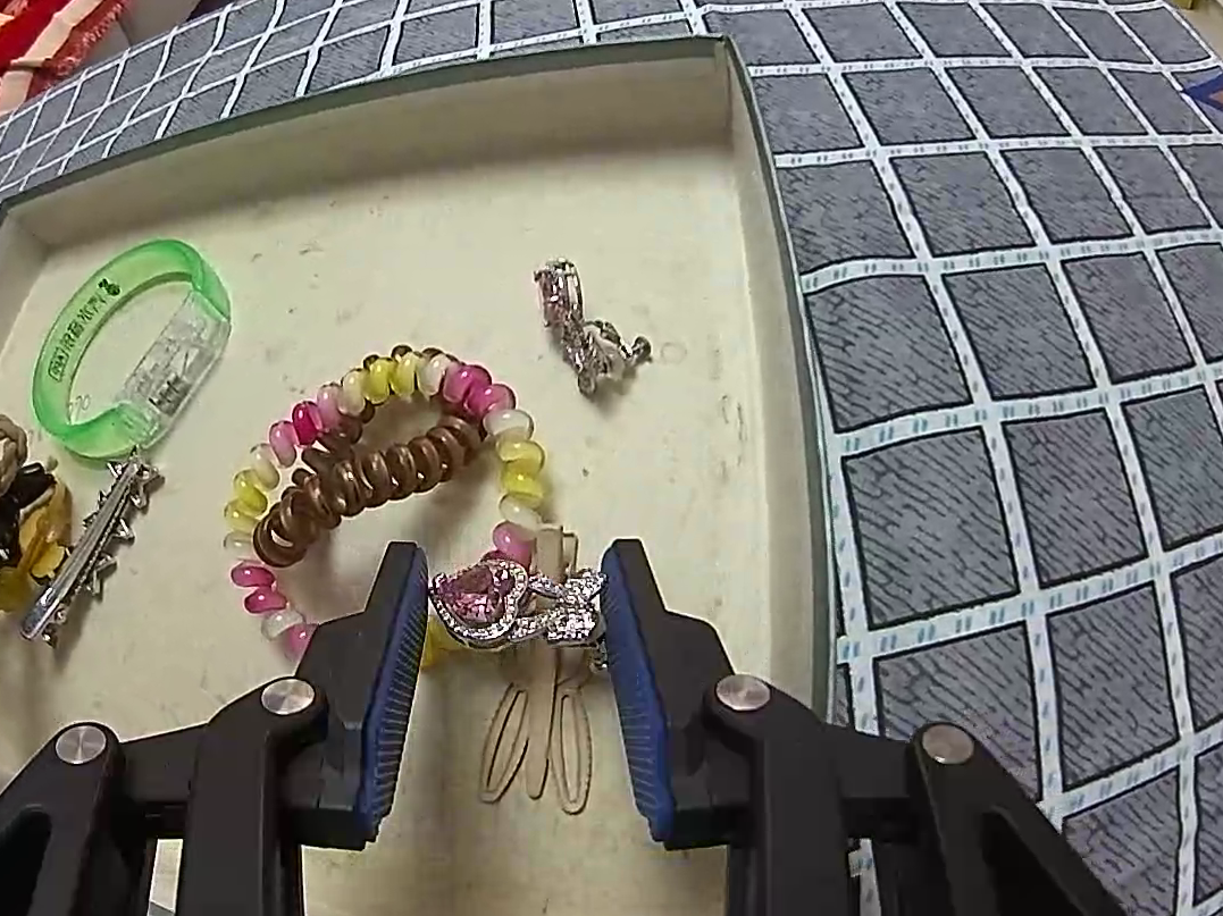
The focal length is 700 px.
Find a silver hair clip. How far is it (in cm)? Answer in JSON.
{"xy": [594, 349], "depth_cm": 15.1}
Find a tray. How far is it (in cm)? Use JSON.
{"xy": [360, 220], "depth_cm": 20.2}
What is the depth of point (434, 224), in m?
0.193
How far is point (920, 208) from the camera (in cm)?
15.8
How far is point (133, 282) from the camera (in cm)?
21.4
